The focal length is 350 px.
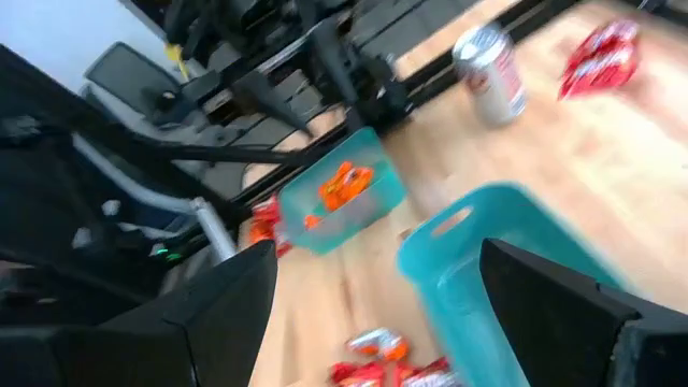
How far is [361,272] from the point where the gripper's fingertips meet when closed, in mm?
384

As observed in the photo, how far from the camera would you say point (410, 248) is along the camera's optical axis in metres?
0.371

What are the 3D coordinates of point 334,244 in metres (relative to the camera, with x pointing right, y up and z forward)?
(-0.024, -0.078, 0.534)

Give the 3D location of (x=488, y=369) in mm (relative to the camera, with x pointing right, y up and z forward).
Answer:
(131, -167, 328)

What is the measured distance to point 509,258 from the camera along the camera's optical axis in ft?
0.294

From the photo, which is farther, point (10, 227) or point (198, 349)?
point (10, 227)

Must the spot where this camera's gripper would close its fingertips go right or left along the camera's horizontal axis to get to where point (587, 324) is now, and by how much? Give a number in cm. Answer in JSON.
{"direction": "right", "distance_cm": 3.4}

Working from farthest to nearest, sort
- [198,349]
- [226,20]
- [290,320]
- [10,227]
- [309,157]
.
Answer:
[10,227] → [309,157] → [290,320] → [226,20] → [198,349]

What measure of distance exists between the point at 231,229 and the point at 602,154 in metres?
0.633

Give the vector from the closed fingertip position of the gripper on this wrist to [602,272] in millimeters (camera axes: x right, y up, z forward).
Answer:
(177, -40, 147)

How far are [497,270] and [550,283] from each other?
0.070 ft

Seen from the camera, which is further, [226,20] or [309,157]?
[309,157]

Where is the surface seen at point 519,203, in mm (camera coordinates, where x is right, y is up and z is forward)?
(166, -10, 341)

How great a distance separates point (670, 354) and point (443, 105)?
0.565m

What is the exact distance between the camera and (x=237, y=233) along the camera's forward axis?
2.351 ft

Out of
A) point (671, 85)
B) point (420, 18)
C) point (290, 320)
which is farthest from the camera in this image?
point (420, 18)

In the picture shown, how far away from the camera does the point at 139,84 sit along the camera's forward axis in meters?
2.980

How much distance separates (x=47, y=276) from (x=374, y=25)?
284.2cm

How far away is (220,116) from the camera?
1.078 feet

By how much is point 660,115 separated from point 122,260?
936mm

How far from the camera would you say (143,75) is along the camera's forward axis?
117.59 inches

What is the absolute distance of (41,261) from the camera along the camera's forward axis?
1868 mm

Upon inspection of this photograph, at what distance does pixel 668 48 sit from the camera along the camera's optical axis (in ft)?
1.337

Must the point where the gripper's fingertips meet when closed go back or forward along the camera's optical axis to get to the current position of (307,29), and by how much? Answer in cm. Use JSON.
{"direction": "forward", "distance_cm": 21.3}

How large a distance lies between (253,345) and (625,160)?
1.402ft

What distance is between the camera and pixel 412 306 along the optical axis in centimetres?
41.3

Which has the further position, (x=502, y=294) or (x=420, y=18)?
(x=420, y=18)
